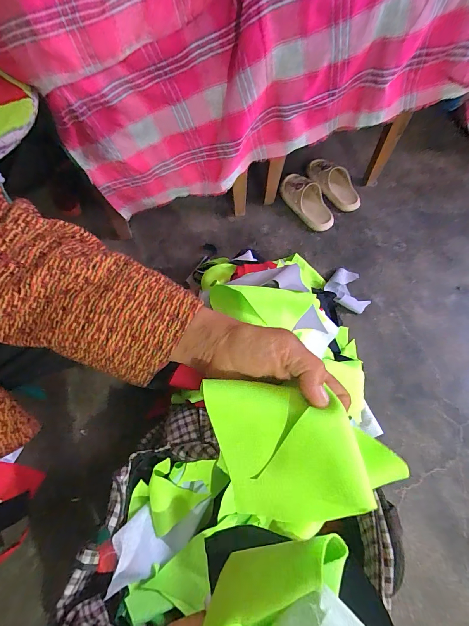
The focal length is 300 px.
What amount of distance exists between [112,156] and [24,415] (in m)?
0.55

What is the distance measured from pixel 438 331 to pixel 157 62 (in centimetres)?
85.6

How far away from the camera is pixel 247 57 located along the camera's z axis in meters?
0.55

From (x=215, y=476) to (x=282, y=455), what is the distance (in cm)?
37.4

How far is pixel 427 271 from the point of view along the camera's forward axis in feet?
2.81

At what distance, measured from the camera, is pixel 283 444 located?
0.21m

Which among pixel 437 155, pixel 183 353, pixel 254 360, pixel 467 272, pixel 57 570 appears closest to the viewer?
pixel 254 360

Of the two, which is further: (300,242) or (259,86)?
(300,242)

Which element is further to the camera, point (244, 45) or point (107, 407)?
point (107, 407)

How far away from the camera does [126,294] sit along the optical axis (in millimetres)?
249

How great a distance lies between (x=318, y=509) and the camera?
0.21m

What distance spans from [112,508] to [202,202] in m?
0.83

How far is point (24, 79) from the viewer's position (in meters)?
0.52

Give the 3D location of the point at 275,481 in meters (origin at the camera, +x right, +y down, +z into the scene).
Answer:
(0.030, 0.124, 0.223)

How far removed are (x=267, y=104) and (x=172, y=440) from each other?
0.66 metres

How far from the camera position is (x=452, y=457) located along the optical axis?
65.5cm

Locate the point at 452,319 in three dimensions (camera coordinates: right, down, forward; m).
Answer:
(0.570, 0.017, 0.794)

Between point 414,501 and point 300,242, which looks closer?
point 414,501

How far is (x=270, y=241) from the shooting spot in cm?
90.4

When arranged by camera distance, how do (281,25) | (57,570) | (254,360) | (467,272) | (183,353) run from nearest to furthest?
(254,360), (183,353), (281,25), (57,570), (467,272)

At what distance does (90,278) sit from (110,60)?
47.7cm

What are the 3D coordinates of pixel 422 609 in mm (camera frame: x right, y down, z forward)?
(341, 537, 550)

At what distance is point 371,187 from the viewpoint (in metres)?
0.99
